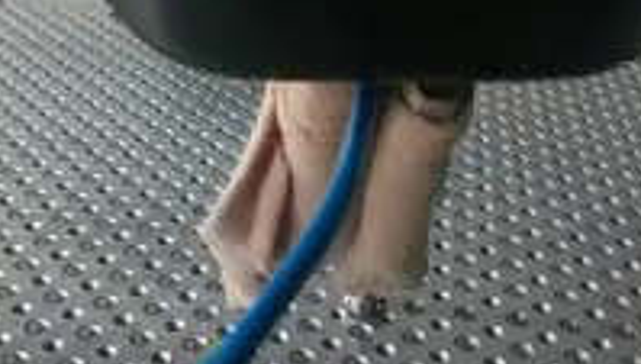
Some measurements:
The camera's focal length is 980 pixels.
Q1. Need depth of the point at <111, 233> from the camera. Answer in cm. Format: JSON
A1. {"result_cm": 42.9}

Q2. Give me the direct distance from the point at <114, 227> to the point at <201, 217>. Answer in cm. Format: JSON
A2. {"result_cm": 3.9}

Q3. Would you say the point at <114, 246> is behind the point at <198, 162>, depth-wise, from the camera's view? Format: JSON
A3. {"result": false}

Q4. Along the viewing direction, how far away is the point at <632, 281> in cm? Format: JSON
A4. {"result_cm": 41.1}

Q5. In the actual world, the point at <111, 233> is how far from the point at <198, 162> in cm? Format: JSON
A5. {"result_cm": 7.9}

Q6. Looking at this photo, what's the depth of the point at <11, 249> in cm? Format: JSON
A6. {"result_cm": 41.5}

Q7. Along the viewing direction, how far away is the point at <201, 217> in cm? Format: JSON
A7. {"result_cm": 44.3}

